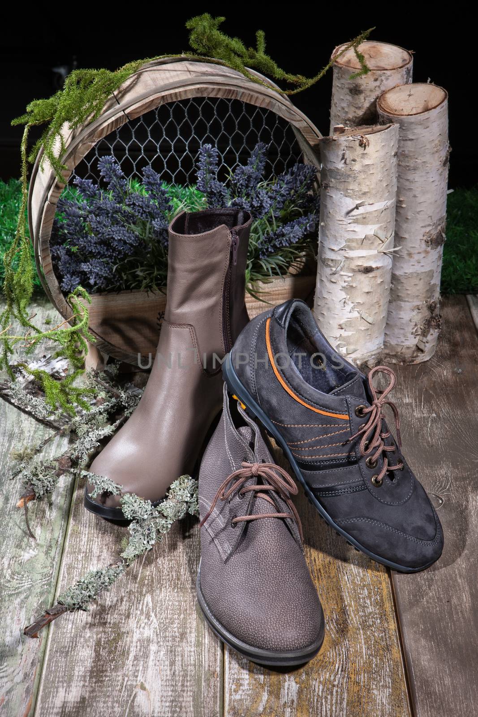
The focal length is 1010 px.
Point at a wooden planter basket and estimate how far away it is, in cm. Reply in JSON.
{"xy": [125, 105], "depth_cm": 87.0}
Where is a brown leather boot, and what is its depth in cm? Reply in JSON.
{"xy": [181, 359], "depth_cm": 87.8}
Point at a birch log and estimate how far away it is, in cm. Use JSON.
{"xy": [416, 218], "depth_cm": 97.5}
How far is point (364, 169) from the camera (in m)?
0.914
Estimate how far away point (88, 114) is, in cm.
88.3
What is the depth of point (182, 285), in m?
0.863
